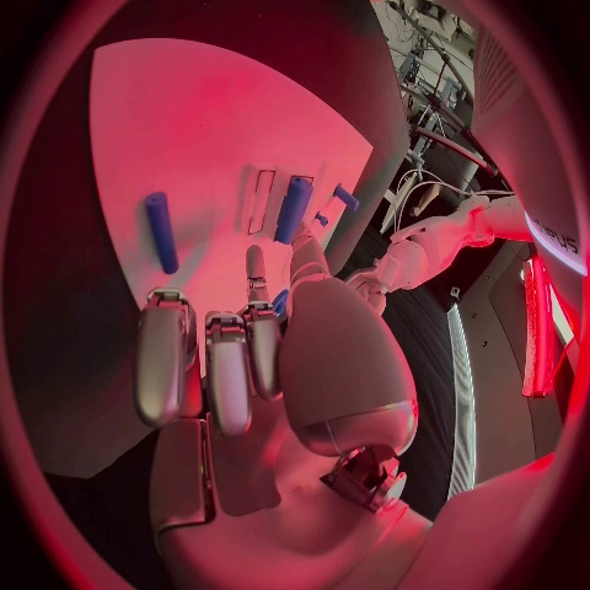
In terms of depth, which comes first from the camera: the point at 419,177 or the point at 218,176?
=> The point at 218,176
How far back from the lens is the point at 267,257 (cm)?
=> Approximately 23.5 cm
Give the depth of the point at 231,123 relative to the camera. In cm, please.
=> Approximately 8.7 cm
